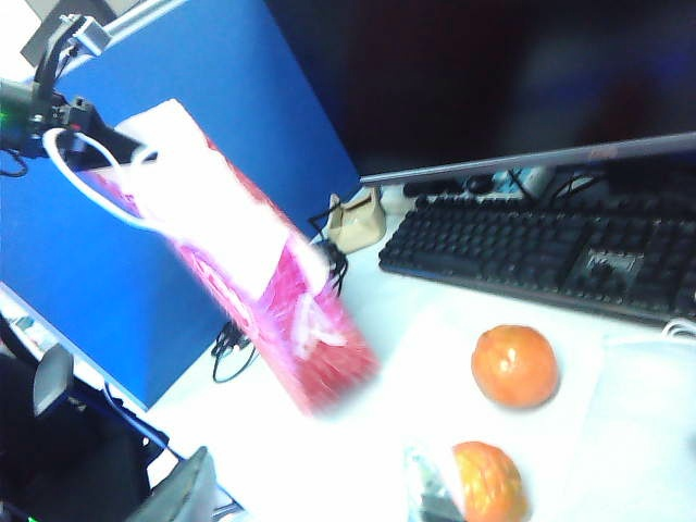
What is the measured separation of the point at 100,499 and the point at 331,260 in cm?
79.7

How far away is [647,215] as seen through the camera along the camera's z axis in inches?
19.99

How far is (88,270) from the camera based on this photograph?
2.247 feet

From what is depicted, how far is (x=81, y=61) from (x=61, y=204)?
18.9 cm

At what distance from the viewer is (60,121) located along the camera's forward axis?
417mm

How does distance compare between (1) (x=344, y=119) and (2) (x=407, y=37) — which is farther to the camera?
(1) (x=344, y=119)

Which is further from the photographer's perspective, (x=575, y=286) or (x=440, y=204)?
(x=440, y=204)

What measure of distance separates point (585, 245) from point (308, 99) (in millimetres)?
564

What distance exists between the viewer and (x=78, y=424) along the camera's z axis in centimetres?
125.5

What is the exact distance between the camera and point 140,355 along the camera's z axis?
29.39 inches

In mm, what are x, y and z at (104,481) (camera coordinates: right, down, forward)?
(-570, 507, 1136)

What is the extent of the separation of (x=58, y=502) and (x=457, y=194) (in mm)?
1151

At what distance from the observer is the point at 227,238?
454 millimetres

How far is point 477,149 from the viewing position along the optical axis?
0.542 m

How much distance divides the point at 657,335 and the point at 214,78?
68.7cm

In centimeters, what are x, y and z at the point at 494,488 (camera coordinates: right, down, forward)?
(10.3, 16.9, 36.7)

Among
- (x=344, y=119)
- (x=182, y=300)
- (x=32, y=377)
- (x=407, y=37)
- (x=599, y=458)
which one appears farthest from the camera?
(x=32, y=377)

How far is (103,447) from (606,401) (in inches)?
47.90

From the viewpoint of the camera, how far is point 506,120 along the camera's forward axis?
0.500 meters

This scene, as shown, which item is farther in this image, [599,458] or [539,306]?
[539,306]

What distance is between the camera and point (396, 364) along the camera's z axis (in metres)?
0.587

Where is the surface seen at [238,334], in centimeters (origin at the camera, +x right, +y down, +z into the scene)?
(-18.5, 12.0, 79.1)

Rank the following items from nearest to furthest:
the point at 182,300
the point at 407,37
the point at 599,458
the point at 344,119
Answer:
the point at 599,458 < the point at 407,37 < the point at 344,119 < the point at 182,300
